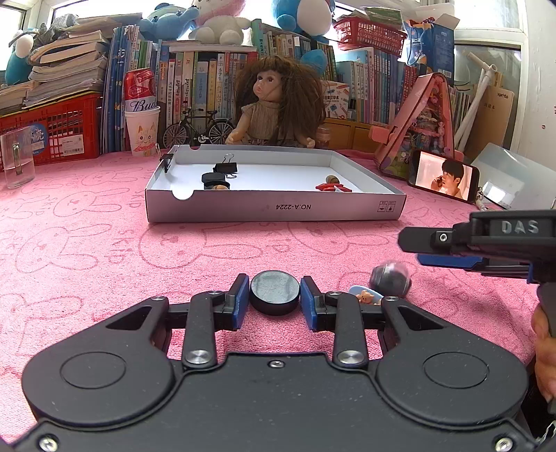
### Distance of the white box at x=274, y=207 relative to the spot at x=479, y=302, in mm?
approx 225 mm

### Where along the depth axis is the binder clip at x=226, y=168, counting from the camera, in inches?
I'd say 15 in.

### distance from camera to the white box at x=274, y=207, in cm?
Its depth is about 26 cm.

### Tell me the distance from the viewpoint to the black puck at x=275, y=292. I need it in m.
Estimated at 0.16 m.

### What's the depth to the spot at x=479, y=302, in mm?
It's roughly 173 mm from the lens.

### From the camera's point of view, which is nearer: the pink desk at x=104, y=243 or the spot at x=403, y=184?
Closer: the pink desk at x=104, y=243

